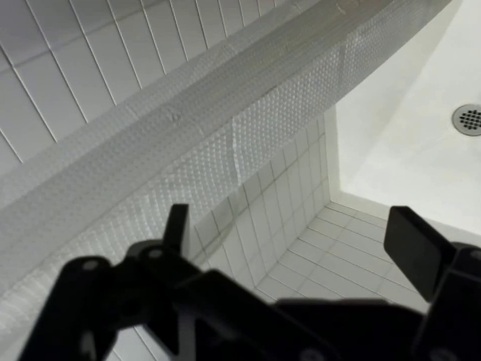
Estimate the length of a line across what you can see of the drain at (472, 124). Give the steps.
Actual size ≈ 10.6 cm
Opposite edges: (472, 104), (472, 136)
Size in the image = 136 − 104 = 32 px
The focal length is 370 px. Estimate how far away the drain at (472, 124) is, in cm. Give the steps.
Distance = focal length × actual size / size in the image = 370 × 10.6 / 32 = 122.6 cm
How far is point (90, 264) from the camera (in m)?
0.106
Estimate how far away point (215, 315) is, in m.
0.083
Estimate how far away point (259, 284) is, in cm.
149.4
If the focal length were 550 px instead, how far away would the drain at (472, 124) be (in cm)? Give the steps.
Distance = focal length × actual size / size in the image = 550 × 10.6 / 32 = 182.2 cm
